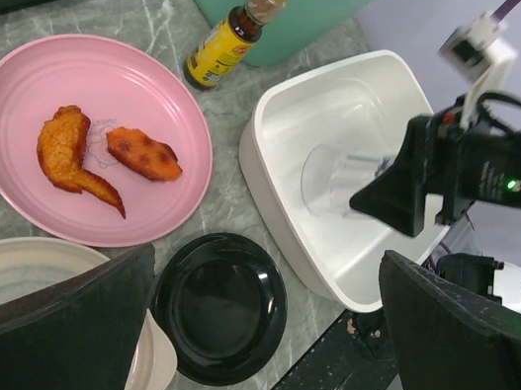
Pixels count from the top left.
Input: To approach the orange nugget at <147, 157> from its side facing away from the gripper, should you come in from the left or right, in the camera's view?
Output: left
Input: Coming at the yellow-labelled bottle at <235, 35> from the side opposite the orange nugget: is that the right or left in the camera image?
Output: right
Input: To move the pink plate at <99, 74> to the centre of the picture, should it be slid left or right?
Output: right
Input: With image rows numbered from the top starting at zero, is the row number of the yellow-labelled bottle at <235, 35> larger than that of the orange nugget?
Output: no
